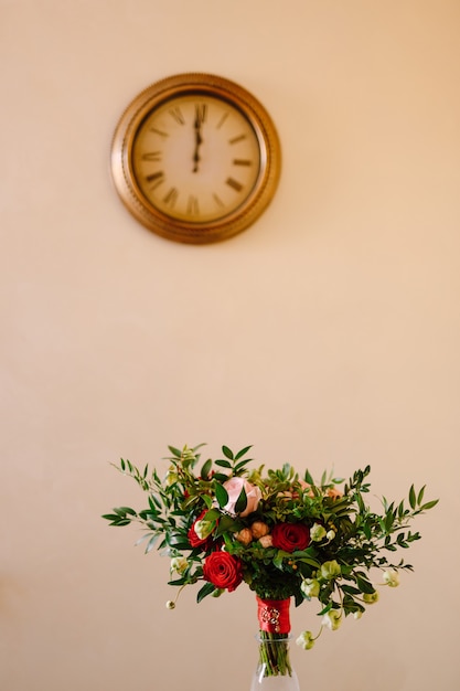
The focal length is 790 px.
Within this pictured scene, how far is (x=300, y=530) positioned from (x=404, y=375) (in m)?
1.38

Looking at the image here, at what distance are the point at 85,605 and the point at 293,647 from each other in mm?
647

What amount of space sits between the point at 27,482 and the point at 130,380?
17.1 inches

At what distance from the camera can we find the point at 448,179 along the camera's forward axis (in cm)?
273

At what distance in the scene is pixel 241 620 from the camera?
242 centimetres

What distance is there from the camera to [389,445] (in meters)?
2.59

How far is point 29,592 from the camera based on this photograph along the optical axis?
231 cm

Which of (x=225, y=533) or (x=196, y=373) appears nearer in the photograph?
(x=225, y=533)

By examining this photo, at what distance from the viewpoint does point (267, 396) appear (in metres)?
2.53

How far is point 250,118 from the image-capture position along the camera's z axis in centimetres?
254

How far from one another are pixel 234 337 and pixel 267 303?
0.16 m

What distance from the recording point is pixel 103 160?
8.10ft

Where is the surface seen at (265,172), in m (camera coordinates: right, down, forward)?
(0.11, -0.56, 2.53)

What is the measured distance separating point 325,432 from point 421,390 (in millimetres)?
369

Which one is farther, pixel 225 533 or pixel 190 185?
pixel 190 185

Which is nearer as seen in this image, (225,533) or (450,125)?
(225,533)

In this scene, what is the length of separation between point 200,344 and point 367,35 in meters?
1.22

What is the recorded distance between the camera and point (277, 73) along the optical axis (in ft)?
8.60

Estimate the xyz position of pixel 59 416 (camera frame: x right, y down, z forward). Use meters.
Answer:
(-0.52, 0.22, 2.38)

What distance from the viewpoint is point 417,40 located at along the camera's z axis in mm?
2748

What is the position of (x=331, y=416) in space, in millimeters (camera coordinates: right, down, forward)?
(331, 232, 2561)
